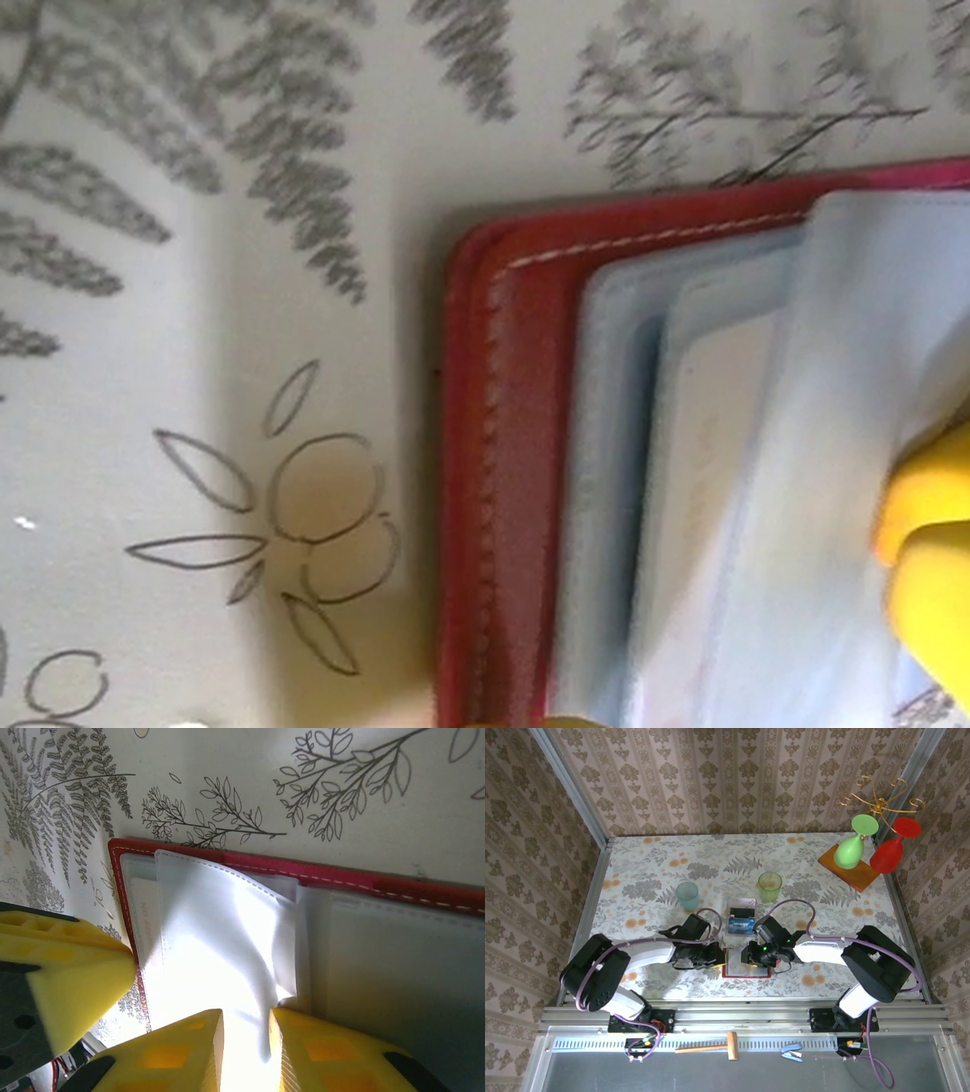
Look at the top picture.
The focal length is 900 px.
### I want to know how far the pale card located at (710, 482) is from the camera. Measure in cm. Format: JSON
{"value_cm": 10.2}

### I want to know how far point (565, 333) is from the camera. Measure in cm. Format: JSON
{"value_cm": 8.3}

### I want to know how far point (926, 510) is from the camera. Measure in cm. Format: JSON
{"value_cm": 13.0}

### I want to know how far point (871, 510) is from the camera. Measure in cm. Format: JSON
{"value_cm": 13.1}

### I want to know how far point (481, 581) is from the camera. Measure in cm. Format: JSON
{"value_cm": 8.7}

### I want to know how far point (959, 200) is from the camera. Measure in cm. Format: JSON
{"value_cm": 11.8}

